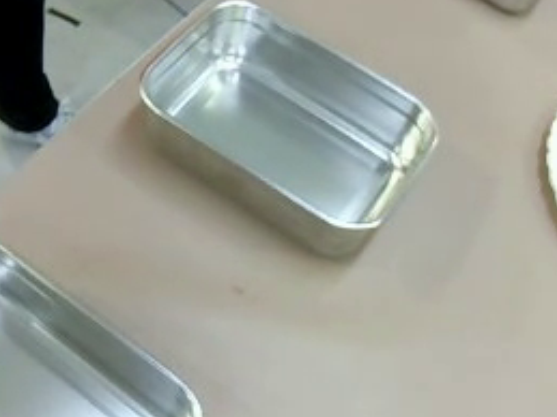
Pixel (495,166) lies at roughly 0.594 meters from the camera.
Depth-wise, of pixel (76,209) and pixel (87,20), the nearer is pixel (76,209).
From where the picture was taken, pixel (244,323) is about 0.482 meters away.
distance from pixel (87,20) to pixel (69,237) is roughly 1.389 meters
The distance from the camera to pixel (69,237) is 0.487 meters.
